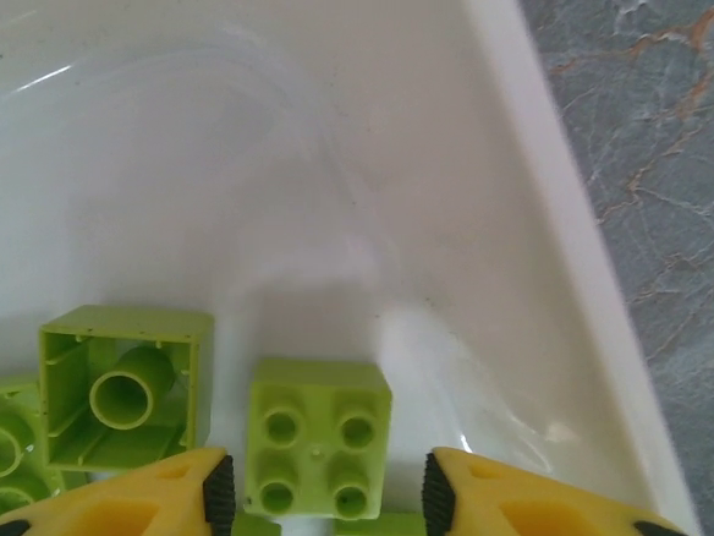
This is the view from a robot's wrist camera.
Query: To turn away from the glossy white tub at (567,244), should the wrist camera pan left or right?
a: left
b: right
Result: a
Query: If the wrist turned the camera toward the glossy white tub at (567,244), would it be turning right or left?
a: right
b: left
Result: a
